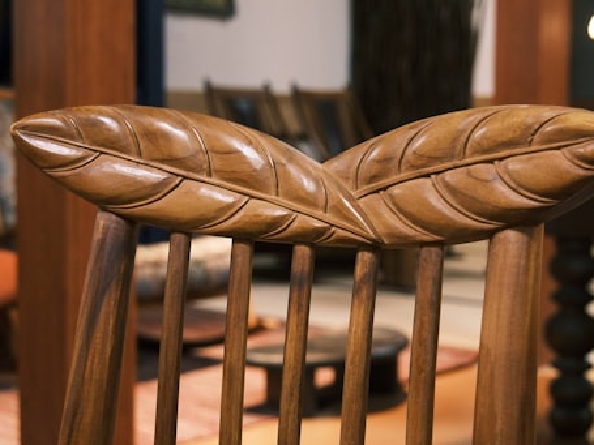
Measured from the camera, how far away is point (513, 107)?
0.90 metres

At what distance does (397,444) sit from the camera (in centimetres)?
352

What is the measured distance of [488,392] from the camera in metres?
0.85

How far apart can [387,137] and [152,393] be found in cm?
334

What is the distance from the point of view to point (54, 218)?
296 centimetres

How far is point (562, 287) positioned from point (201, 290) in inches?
61.4

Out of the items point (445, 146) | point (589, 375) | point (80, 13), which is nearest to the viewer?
point (445, 146)

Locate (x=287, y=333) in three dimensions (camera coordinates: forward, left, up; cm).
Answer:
(96, 1, -9)

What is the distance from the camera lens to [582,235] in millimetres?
3475

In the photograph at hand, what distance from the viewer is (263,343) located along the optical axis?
4065mm

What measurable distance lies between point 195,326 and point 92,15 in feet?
7.43

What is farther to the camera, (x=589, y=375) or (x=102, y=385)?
(x=589, y=375)

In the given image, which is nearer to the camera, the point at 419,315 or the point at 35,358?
the point at 419,315

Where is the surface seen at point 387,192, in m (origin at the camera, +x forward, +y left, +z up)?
(0.92, -0.07, 0.02)

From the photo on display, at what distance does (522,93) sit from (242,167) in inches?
130

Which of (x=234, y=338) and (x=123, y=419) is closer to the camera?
(x=234, y=338)

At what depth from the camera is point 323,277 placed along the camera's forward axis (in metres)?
7.30

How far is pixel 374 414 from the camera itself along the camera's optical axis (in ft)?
12.6

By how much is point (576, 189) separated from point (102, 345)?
0.41 m

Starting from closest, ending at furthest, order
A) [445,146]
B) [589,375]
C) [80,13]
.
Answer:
[445,146], [80,13], [589,375]

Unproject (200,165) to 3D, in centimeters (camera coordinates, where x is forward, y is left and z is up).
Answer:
(97, 8, 5)

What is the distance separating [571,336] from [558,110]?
9.02ft

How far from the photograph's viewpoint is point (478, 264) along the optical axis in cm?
787
